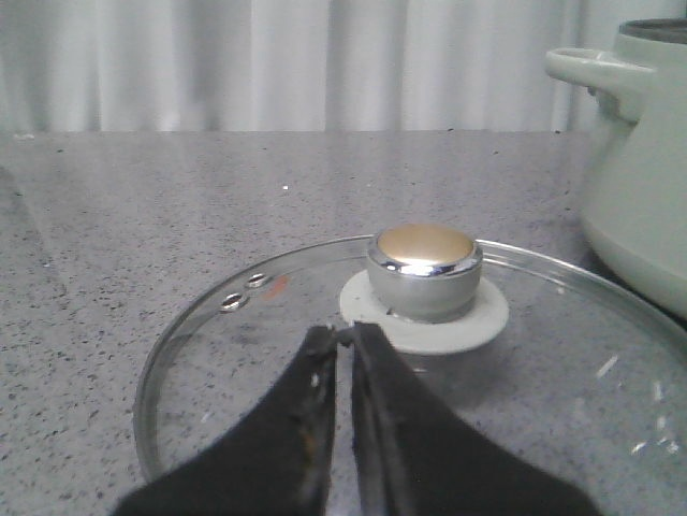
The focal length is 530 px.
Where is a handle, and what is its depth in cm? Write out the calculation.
Location: (599, 70)
Opposite edges: (545, 59), (645, 96)
Size in the image = √((645 − 545)² + (96 − 59)²) = 107 px
Physical size ≈ 5.3 cm
Distance = focal length × physical size / size in the image = 530 × 5.3 / 107 = 26.3 cm
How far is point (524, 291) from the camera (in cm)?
30.1
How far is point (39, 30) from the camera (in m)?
0.617
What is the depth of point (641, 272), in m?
0.257
